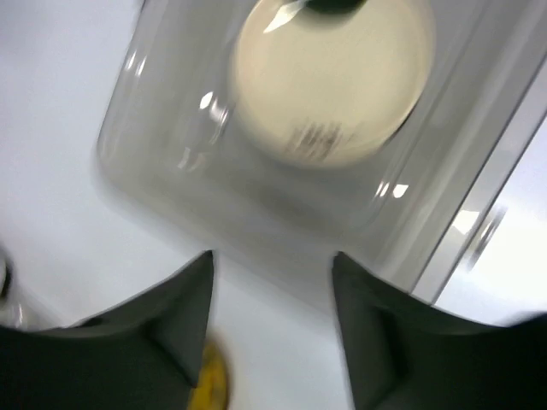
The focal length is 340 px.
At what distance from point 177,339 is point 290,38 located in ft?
0.824

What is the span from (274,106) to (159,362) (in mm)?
235

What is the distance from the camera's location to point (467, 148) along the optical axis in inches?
11.43

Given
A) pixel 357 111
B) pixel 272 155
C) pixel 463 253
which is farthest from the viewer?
pixel 272 155

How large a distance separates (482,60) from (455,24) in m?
0.039

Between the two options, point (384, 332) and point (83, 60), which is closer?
point (384, 332)

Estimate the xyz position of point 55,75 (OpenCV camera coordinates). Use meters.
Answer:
(-0.282, -0.168, 0.418)

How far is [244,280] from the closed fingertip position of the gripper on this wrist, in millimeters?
218

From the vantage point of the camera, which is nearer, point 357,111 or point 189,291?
point 189,291

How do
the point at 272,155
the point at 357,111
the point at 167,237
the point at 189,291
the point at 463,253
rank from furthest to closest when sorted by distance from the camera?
1. the point at 167,237
2. the point at 272,155
3. the point at 463,253
4. the point at 357,111
5. the point at 189,291

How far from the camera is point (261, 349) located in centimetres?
35.2

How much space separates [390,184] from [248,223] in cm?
14.6

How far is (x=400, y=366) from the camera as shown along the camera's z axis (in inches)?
2.71

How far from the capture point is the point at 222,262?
36.3 cm

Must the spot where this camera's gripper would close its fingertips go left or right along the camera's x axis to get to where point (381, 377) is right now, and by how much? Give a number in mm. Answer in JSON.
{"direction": "right", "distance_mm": 28}

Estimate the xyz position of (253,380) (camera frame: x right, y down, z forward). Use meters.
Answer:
(-0.028, 0.183, 0.356)

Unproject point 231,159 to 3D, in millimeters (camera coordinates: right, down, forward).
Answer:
(-51, -53, 354)

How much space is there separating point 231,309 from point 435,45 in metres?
0.324

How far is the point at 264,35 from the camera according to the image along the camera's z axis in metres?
0.274

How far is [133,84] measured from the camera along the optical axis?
385 mm

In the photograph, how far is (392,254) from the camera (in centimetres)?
31.2

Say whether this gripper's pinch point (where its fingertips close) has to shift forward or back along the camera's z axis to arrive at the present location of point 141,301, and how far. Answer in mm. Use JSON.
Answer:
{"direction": "back", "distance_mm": 58}

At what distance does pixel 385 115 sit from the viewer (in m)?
0.263

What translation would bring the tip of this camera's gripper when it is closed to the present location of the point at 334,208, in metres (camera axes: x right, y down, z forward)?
(0.056, -0.022, 0.177)

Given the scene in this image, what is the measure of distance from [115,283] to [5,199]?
0.680ft

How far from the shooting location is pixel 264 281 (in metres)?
0.350

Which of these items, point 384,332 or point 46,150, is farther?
point 46,150
